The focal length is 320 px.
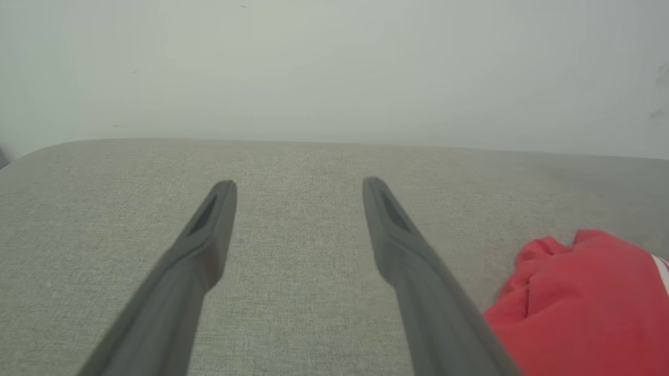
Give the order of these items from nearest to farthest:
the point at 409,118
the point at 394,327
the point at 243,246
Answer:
1. the point at 394,327
2. the point at 243,246
3. the point at 409,118

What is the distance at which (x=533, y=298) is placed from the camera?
0.202 metres

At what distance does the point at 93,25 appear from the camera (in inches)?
19.55

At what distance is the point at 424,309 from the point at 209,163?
0.369m

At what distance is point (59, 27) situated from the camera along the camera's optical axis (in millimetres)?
493

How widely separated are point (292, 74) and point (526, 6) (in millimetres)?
419

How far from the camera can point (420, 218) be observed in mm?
329

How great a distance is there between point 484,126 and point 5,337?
738 millimetres

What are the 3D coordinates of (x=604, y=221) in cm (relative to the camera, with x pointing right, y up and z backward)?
(28.8, -3.6, -35.3)

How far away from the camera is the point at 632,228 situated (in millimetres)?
349

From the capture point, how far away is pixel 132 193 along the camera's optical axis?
12.92 inches

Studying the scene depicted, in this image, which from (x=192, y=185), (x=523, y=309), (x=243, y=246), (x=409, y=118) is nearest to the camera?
(x=523, y=309)

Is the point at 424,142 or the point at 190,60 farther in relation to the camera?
the point at 424,142

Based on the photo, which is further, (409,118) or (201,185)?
(409,118)

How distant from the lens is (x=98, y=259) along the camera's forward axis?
257 mm

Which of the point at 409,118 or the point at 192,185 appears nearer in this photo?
the point at 192,185

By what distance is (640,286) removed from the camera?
0.201m

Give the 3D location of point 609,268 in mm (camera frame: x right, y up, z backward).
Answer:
(168, -49, -203)

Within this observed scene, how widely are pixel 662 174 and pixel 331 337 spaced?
54.8cm

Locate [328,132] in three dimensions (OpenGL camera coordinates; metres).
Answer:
(-0.012, 0.113, -0.643)

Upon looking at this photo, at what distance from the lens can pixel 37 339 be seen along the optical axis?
202 millimetres

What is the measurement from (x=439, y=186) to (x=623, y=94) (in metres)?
0.558

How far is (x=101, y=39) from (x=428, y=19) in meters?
0.569
